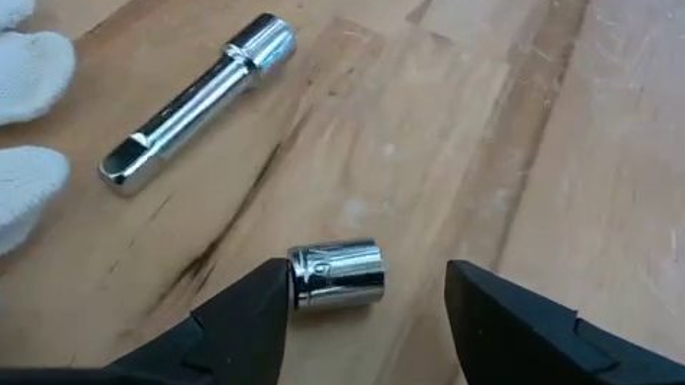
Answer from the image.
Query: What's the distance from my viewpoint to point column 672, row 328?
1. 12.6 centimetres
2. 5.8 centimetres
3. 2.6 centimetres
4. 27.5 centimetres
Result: 1.
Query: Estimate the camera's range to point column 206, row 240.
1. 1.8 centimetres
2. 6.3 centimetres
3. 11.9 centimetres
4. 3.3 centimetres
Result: 3.
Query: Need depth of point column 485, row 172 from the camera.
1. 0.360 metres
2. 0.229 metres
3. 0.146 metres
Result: 3.
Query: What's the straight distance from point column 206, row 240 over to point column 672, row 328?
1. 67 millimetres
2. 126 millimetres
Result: 2.
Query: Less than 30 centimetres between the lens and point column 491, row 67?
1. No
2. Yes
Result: 2.
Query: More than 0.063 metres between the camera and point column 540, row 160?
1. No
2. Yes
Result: 2.
